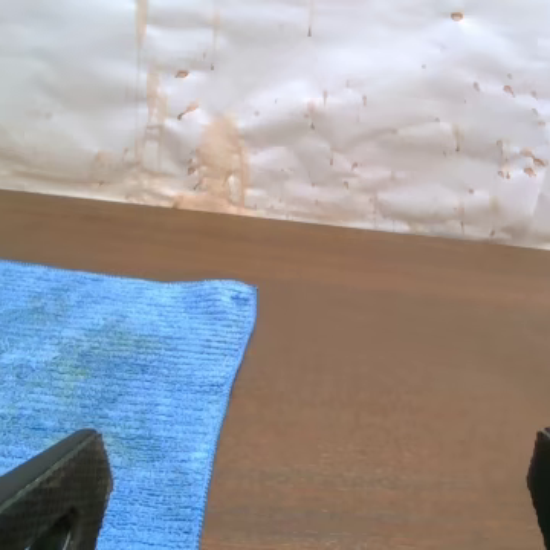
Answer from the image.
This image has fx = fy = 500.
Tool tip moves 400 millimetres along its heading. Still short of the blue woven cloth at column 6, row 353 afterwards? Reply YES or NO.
NO

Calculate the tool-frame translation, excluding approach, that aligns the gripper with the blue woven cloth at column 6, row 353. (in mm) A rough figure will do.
left 229 millimetres, down 132 millimetres

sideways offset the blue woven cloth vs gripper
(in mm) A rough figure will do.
left 229 millimetres

